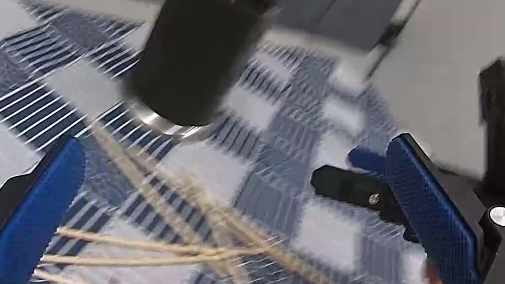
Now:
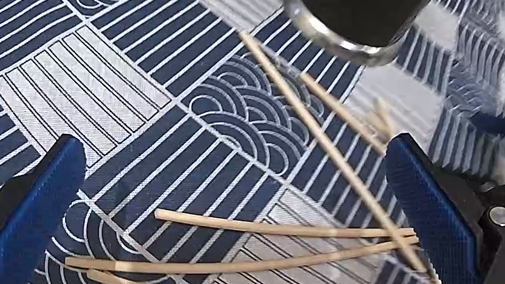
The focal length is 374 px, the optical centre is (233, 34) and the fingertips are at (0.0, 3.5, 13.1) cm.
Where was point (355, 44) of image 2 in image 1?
[178, 127]
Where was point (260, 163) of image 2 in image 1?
[98, 203]
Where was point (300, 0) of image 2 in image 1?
[136, 96]
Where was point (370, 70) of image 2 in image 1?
[183, 147]
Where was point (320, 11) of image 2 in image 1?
[151, 103]
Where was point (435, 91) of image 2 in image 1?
[242, 161]
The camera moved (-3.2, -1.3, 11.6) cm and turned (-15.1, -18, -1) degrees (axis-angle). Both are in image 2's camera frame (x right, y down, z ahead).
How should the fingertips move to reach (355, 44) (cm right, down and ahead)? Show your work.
In image 1: (178, 127)
Lens distortion: too large to triangulate
Depth by eye ≈ 26.0 cm
Right of the camera ≈ 8.8 cm
Down from the camera ≈ 0.7 cm
Offset = (right, down, depth) − fingertips = (8.8, 0.7, 26.0) − (0.0, 3.5, 13.1) = (8.8, -2.8, 12.9) cm
If I closed now, would that point be between the fingertips? no
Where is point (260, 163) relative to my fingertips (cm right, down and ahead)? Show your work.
In image 1: (98, 203)
Lens distortion: too large to triangulate
Depth by eye ≈ 18.7 cm
Right of the camera ≈ 1.4 cm
Down from the camera ≈ 6.8 cm
Offset = (right, down, depth) − fingertips = (1.4, 6.8, 18.7) − (0.0, 3.5, 13.1) = (1.4, 3.3, 5.6) cm
If I closed now, would that point be between the fingertips? no
